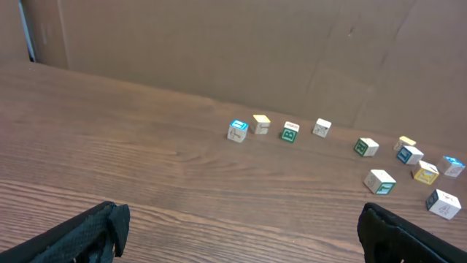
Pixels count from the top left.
### How far must the arm move sideways so the gripper is aligned with the grape-picture cube at pixel <443, 204> in cm? Answer in JSON. Positive means right.
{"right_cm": 33.7}

### How far is the green-edged cube at pixel <289, 134> laterally from where the fingertips are in cm? Answer in JSON. Positive means right.
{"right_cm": 11.5}

### Looking at this frame, how far are the fingertips from the blue-faced cube at pixel <238, 126> in cm? Answer in JSON.
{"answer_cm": 36.2}

